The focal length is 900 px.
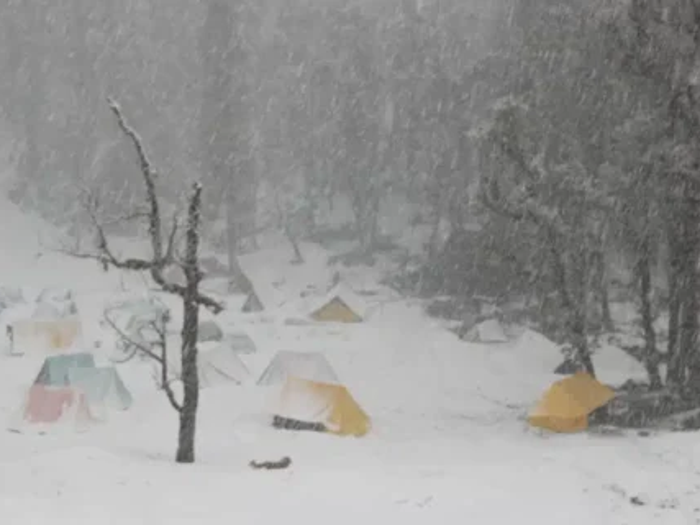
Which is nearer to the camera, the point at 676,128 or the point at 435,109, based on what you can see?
the point at 676,128

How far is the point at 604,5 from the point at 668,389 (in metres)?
8.55

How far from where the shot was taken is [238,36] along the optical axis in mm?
46728

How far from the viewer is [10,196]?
185 ft

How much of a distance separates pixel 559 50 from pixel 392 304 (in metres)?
14.8

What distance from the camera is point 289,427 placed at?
18.7 metres

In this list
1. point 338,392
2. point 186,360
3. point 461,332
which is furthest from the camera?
point 461,332

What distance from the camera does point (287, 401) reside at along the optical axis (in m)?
18.9

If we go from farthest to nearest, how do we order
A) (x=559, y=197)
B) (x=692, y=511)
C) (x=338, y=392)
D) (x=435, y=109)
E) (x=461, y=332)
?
(x=435, y=109), (x=461, y=332), (x=559, y=197), (x=338, y=392), (x=692, y=511)

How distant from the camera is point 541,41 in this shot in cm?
2689

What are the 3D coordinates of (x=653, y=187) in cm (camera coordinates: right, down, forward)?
(689, -169, 2023)

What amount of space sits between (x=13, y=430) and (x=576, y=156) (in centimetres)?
1565

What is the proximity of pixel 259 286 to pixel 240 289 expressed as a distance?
2.53 metres

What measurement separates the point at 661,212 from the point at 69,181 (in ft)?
135

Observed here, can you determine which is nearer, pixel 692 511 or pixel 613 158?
pixel 692 511

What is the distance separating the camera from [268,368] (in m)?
23.1

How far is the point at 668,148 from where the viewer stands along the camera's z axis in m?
18.2

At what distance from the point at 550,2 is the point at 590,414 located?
577 inches

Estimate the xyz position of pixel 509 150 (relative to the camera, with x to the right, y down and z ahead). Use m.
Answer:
(3.73, -2.64, 21.01)

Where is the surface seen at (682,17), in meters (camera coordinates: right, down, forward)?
(6.72, -4.95, 17.95)

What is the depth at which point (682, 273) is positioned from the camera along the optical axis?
62.2 ft

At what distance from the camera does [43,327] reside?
2694 cm

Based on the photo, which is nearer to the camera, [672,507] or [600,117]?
[672,507]
